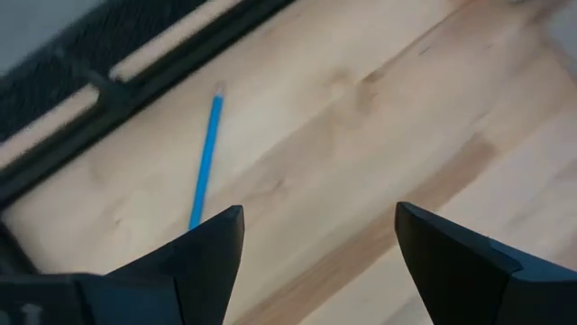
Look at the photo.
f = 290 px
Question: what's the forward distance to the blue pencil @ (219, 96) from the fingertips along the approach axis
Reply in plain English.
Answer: The approach depth from the fingertips to the blue pencil @ (219, 96) is about 16.4 cm.

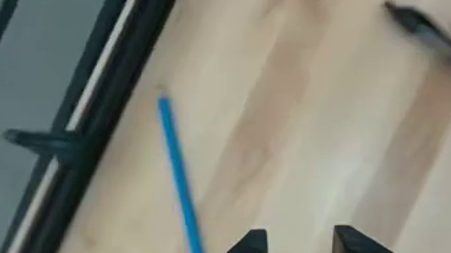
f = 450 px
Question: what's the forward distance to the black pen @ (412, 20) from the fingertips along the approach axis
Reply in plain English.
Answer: The approach depth from the fingertips to the black pen @ (412, 20) is about 20.3 cm.

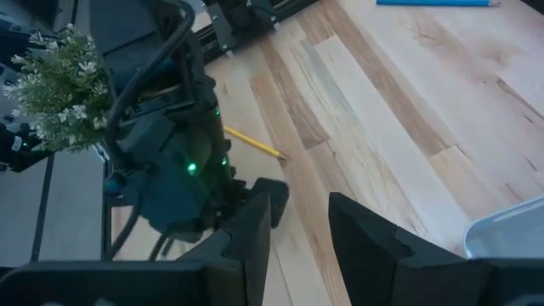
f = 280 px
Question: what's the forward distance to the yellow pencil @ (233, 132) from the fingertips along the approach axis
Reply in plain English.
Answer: The approach depth from the fingertips to the yellow pencil @ (233, 132) is about 35.3 cm.

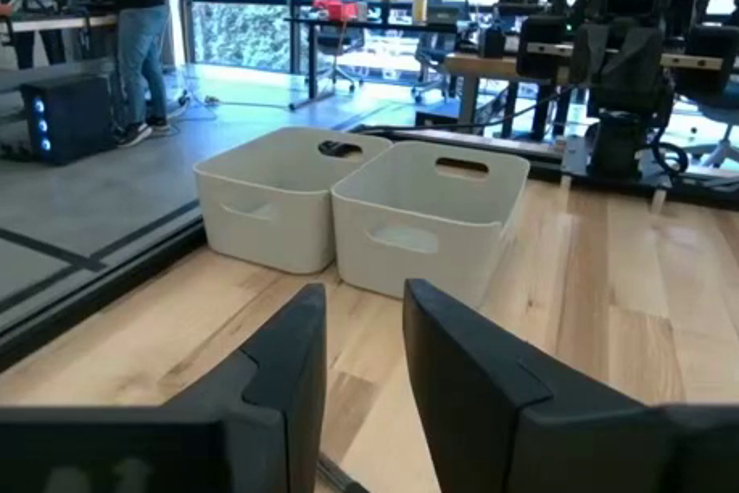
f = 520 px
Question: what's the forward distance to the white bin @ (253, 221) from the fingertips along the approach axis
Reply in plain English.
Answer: The approach depth from the fingertips to the white bin @ (253, 221) is about 32.9 cm.

